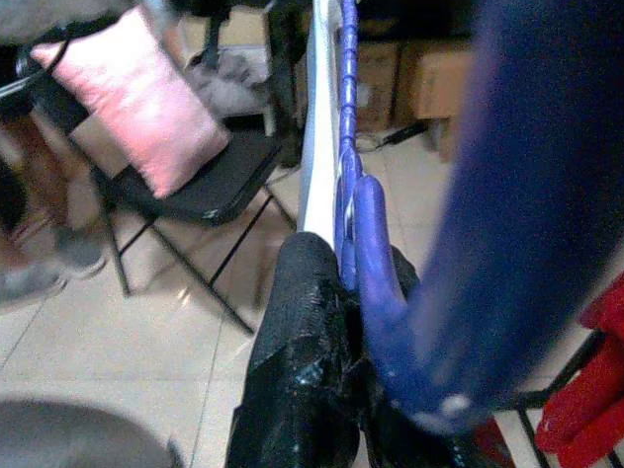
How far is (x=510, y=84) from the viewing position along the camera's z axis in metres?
0.06

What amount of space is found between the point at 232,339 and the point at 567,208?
1.02 metres

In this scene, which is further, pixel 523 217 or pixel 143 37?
pixel 143 37

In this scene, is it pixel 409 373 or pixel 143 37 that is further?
pixel 143 37

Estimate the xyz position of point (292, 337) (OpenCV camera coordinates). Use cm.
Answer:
(-0.3, 1.7, 6.5)

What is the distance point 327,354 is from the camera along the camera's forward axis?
2.61 inches

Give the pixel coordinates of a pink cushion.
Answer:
(165, 100)

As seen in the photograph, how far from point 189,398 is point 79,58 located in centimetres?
73.6

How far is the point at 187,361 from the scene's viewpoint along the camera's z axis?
0.97 m

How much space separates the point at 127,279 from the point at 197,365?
0.38m

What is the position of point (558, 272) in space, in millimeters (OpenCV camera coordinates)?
(42, 6, 68)

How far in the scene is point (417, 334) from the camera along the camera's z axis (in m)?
0.07

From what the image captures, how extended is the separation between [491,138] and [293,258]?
0.04 meters

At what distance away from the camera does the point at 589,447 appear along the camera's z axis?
57.2cm

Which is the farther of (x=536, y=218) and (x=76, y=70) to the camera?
(x=76, y=70)

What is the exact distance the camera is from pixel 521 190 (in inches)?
2.54

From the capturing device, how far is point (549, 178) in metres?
0.06

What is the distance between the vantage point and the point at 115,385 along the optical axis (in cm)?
94.3
